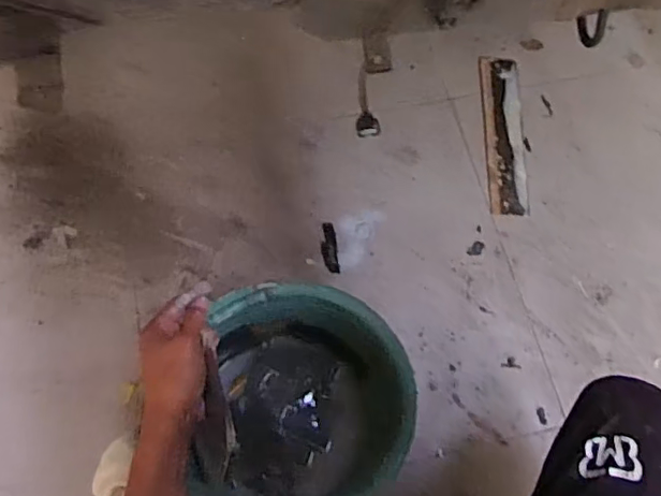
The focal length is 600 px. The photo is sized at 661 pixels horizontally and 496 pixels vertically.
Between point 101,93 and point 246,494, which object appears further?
point 101,93

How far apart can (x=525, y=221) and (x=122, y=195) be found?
668mm

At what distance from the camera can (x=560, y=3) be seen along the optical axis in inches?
27.02

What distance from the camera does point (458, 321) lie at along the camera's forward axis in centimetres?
93.4

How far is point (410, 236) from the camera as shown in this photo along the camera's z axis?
987 millimetres

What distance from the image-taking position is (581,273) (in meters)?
0.97

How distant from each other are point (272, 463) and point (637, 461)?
42.6 cm

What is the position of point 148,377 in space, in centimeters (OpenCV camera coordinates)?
(-16.2, 11.5, 53.5)

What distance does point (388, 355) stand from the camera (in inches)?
27.99

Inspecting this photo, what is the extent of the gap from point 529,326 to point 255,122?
1.856 ft

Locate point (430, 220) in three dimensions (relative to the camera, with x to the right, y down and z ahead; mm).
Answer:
(167, -46, 1002)

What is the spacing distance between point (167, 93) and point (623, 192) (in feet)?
2.60

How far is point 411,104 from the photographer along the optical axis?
3.541 ft

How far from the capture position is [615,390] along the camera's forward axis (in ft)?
1.90

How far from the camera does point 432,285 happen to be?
0.96 meters

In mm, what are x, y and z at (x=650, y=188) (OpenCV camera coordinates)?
(544, -101, 1022)

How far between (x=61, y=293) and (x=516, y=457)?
2.350 ft

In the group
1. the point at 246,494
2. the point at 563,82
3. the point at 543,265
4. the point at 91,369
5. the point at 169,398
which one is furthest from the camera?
the point at 563,82

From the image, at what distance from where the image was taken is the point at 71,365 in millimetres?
876

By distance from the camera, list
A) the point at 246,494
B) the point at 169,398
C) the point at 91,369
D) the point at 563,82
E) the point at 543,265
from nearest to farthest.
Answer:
1. the point at 169,398
2. the point at 246,494
3. the point at 91,369
4. the point at 543,265
5. the point at 563,82

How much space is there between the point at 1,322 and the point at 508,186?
0.83 metres

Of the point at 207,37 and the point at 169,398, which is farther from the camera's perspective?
the point at 207,37

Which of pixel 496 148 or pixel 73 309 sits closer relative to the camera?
pixel 73 309
